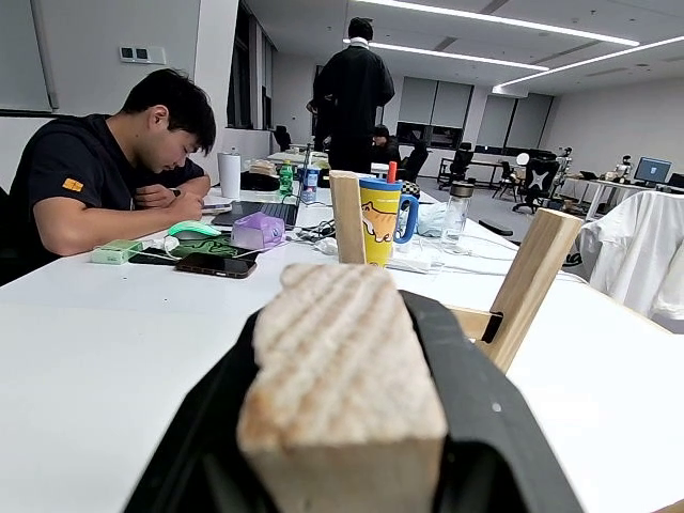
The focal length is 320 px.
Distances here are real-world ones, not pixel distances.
The estimated distance from point (98, 465) to point (504, 384) is 35 cm.
Seen from the camera, point (177, 125) lies at a depth of 89 cm.
Of the two, point (35, 355) and point (292, 405), the one nearest the camera is point (292, 405).
A straight line from point (35, 355) to point (644, 464) would be 68 cm long.
